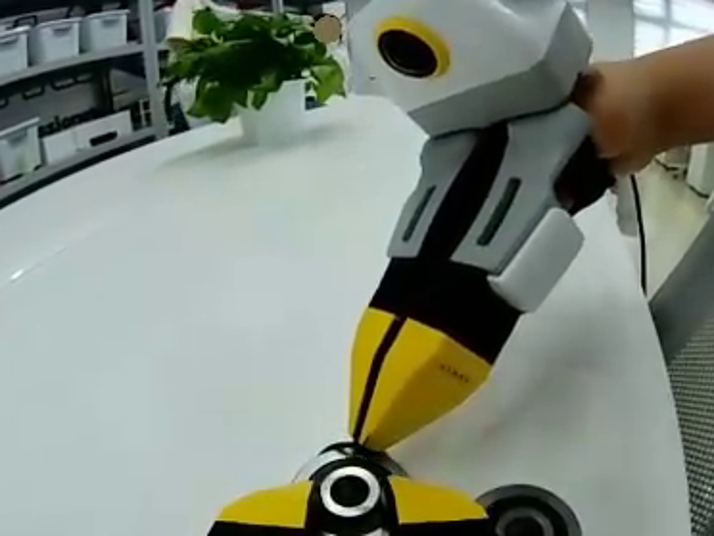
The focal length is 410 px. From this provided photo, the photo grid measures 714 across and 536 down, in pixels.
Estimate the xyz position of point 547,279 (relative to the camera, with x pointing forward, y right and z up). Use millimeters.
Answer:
(117, 60, -3)

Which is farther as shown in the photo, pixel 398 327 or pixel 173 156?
pixel 173 156

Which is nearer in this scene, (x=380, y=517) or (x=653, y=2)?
(x=380, y=517)

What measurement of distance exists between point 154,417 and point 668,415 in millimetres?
253

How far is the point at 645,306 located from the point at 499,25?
8.76 inches

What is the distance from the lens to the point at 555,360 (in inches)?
7.60

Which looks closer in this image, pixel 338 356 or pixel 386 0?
pixel 386 0

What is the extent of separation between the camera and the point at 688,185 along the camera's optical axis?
3368mm

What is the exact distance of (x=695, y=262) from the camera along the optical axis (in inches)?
8.16

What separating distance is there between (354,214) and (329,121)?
0.724m

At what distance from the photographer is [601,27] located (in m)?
4.041

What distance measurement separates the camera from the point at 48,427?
15.8cm

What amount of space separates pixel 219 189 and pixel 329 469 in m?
0.457

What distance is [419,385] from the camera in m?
0.123

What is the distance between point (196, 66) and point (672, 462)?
84.5cm

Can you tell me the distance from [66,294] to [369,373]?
29.8cm

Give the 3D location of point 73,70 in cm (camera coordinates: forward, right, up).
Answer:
(169.8, -160.6, 115.7)

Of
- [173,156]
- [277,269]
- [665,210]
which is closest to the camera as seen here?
[277,269]

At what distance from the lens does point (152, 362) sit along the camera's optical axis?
20.7 cm

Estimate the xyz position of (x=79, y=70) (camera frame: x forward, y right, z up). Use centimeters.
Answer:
(178.8, -163.9, 120.4)

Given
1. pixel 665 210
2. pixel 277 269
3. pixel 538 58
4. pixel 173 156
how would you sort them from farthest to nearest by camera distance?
pixel 665 210
pixel 173 156
pixel 277 269
pixel 538 58

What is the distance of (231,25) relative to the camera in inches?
27.47

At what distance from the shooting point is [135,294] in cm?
27.8
